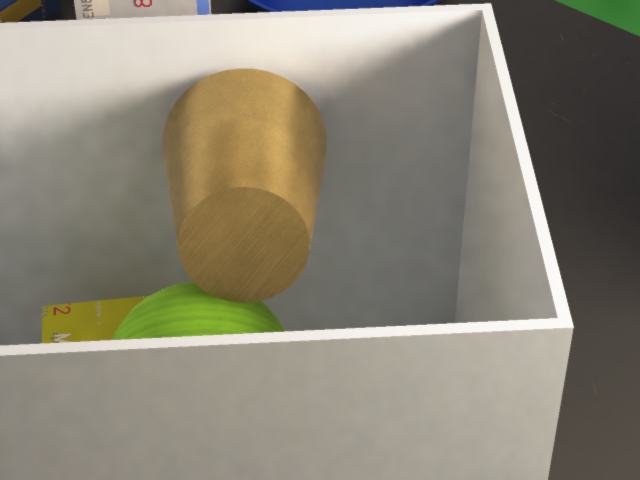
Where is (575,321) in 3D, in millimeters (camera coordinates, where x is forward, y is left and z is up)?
(828, -143, -46)

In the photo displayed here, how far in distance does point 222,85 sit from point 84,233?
127 mm

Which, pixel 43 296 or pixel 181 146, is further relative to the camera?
pixel 43 296

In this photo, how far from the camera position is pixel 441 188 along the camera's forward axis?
0.74 metres

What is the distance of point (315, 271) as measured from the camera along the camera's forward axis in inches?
30.49

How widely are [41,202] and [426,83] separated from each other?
0.651 ft

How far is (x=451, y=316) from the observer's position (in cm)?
80.5

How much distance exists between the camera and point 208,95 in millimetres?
664

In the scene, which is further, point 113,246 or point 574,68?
point 574,68

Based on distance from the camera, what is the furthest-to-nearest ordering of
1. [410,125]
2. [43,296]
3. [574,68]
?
[574,68] → [43,296] → [410,125]

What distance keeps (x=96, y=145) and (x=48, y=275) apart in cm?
9.2

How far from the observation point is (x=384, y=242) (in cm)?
76.3

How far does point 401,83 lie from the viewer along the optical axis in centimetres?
69.2

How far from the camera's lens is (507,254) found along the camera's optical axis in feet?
2.06

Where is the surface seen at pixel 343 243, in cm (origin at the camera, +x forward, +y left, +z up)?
(76.2, -1.2, -0.2)

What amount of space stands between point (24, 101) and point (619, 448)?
1.139 ft

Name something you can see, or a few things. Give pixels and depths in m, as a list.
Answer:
- cup (244,181): 0.599 m

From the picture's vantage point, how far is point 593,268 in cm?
85.8
